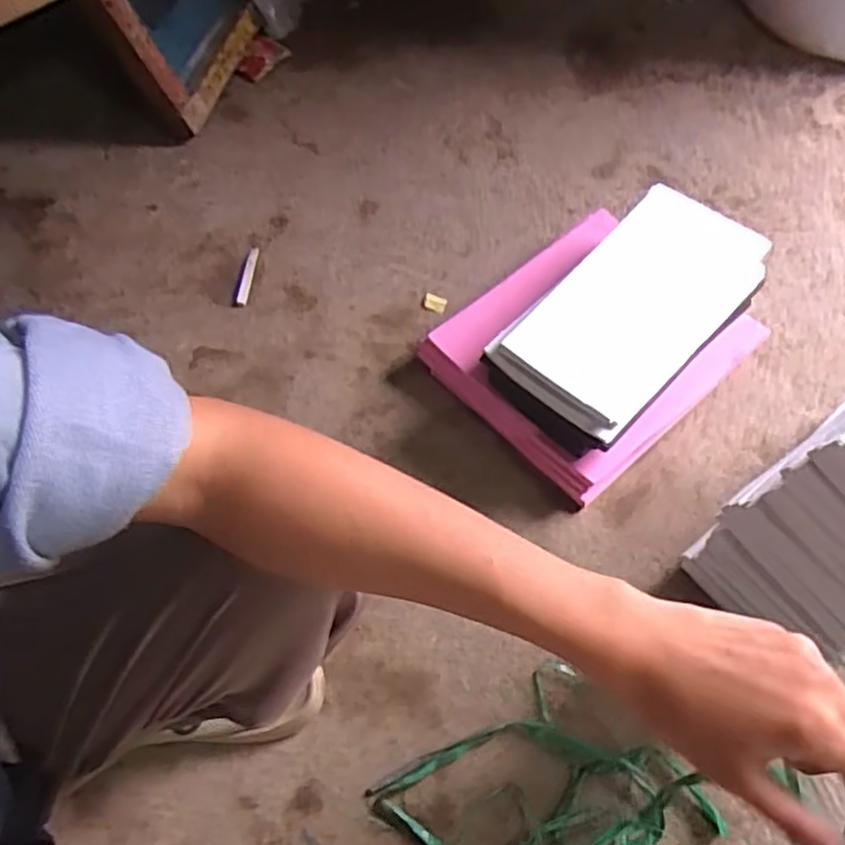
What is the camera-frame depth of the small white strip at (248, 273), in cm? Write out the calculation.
Edge pixels: (254, 247), (238, 307)
Physical size across the line of sight ≈ 7.7 cm
Size in pixels = √((254 − 238)² + (307 − 247)²) = 62 px
Focal length ≈ 700 px
Depth = focal length × physical size ÷ size in pixels = 700 × 7.7 ÷ 62 = 86.9 cm
